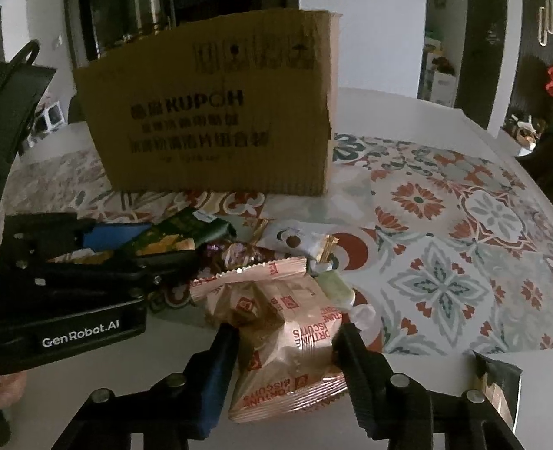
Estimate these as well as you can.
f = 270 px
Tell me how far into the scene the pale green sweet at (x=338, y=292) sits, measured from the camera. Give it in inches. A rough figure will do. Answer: 6 in.
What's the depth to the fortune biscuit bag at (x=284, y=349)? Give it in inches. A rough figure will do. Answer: 4 in.
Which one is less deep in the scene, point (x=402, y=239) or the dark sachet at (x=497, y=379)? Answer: The dark sachet at (x=497, y=379).
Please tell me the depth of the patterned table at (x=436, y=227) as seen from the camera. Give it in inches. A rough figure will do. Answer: 8 in.
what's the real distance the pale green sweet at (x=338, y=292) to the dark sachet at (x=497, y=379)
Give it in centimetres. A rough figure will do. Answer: 11 cm.
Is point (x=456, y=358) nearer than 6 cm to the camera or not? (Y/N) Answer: N.
